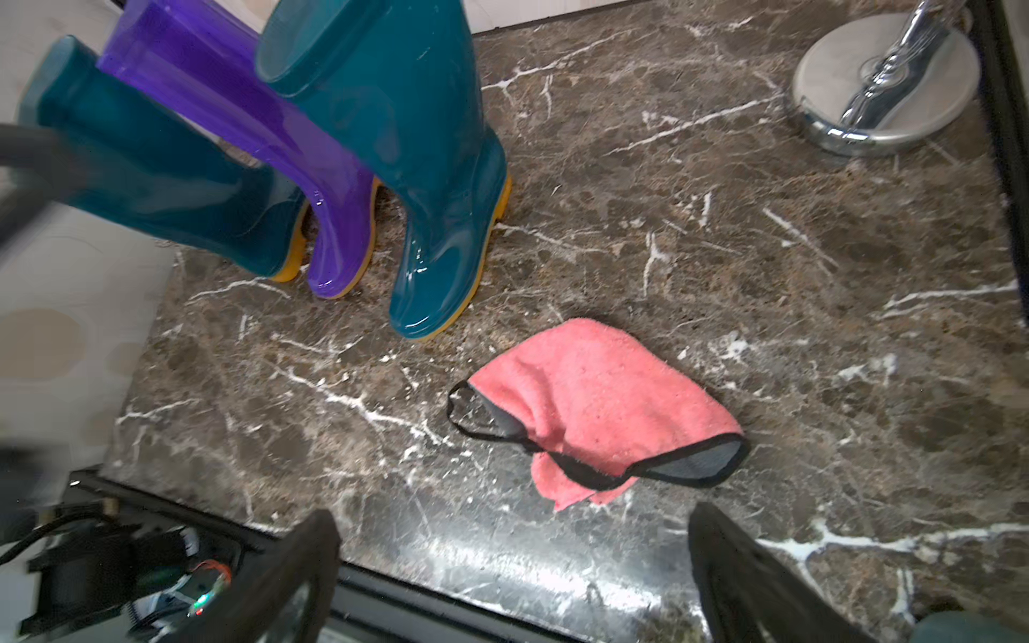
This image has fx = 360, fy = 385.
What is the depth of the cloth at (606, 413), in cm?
33.4
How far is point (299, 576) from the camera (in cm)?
7.6
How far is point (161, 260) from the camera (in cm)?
68.3
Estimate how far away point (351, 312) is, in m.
0.501
